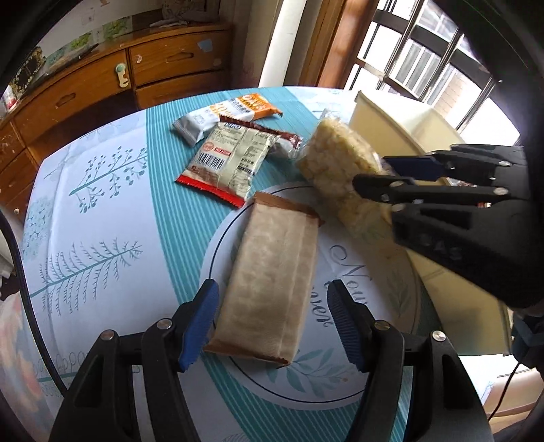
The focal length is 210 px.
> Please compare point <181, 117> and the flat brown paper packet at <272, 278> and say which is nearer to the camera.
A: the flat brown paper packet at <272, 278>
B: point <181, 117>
A
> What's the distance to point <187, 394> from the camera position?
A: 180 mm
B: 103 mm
B
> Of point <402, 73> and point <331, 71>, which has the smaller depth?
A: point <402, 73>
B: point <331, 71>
B
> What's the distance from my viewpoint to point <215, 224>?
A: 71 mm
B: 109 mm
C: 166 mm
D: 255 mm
C
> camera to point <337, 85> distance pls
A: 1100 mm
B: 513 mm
B
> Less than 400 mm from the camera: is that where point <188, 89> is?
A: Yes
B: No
B
